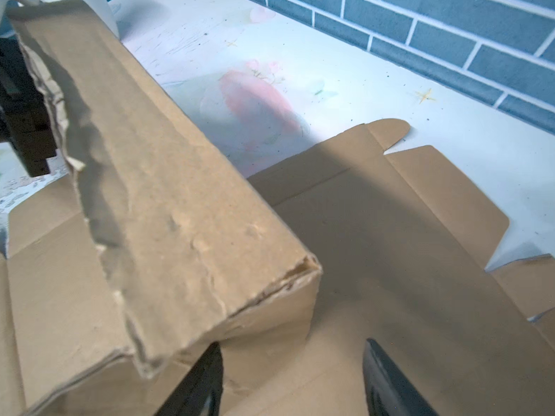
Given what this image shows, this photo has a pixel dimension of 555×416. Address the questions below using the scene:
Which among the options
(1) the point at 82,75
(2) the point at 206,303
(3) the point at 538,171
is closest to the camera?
(2) the point at 206,303

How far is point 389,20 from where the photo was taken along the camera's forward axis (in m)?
0.373

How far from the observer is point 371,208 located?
0.266m

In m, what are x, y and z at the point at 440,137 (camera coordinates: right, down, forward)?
(0.213, -0.085, 0.304)

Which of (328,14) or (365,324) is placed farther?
(328,14)

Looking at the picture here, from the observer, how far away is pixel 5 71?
0.568ft

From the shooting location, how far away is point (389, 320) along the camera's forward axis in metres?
0.214

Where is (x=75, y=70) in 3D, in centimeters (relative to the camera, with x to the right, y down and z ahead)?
(-11.1, -7.0, 14.0)

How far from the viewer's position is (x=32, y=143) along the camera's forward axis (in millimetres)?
189

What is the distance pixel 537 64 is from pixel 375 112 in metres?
0.192

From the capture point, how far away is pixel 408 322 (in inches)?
8.33

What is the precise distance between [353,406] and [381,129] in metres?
0.287

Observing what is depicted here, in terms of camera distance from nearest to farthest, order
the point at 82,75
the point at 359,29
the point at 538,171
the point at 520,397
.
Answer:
the point at 82,75 → the point at 520,397 → the point at 538,171 → the point at 359,29

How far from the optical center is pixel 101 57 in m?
0.149

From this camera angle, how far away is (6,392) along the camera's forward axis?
8.40 inches

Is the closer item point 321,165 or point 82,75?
point 82,75

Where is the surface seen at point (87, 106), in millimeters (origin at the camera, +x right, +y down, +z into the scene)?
(-94, -47, 125)

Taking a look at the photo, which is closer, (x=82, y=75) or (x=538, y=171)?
(x=82, y=75)

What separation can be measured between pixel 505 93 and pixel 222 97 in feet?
1.334

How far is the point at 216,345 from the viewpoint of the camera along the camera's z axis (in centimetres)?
8.8

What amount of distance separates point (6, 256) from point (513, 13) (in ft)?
2.072

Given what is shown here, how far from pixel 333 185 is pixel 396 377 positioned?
0.229 meters
